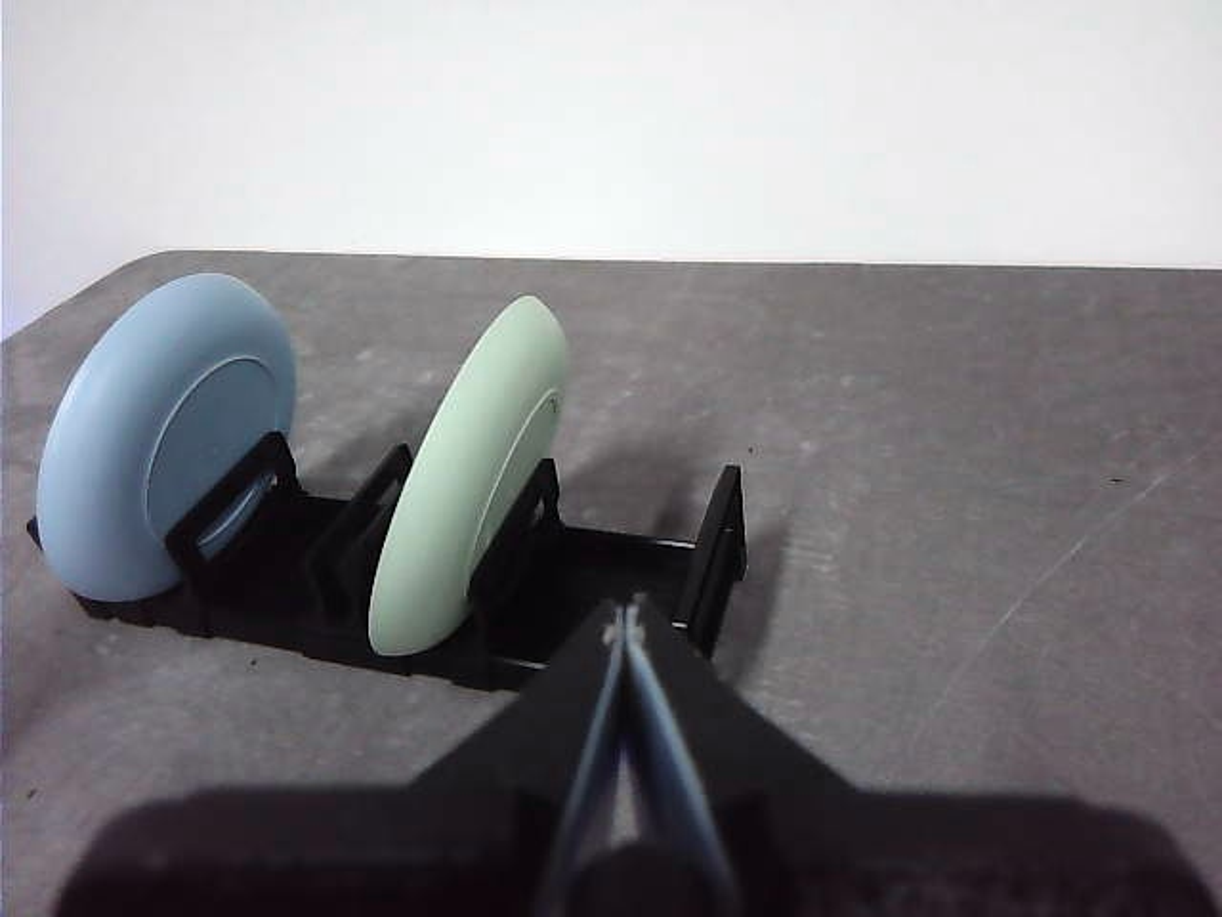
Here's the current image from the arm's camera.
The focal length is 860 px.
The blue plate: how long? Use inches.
7.3 in, roughly.

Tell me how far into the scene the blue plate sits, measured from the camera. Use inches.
It's 17.7 in away.

